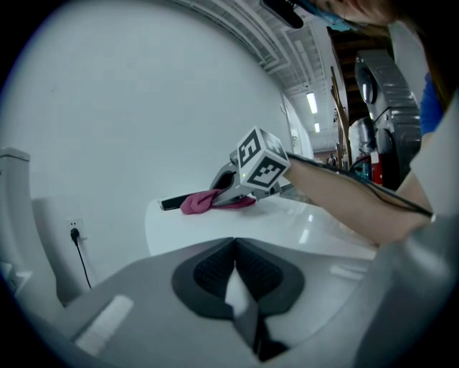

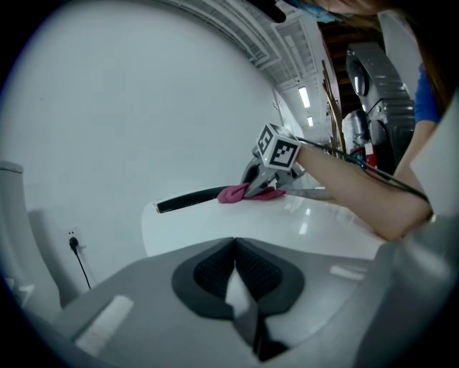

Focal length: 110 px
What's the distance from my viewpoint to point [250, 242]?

About 0.094 meters

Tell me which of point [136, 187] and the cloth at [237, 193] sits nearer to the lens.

The cloth at [237, 193]

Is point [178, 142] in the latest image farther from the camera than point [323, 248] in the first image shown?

Yes

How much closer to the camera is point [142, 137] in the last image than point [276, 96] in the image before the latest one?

1.275 meters

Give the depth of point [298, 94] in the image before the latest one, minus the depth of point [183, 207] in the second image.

1.926 meters

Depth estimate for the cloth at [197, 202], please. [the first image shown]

About 0.228 meters

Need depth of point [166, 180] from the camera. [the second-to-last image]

About 0.465 meters

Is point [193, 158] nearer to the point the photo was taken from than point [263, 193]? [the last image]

No

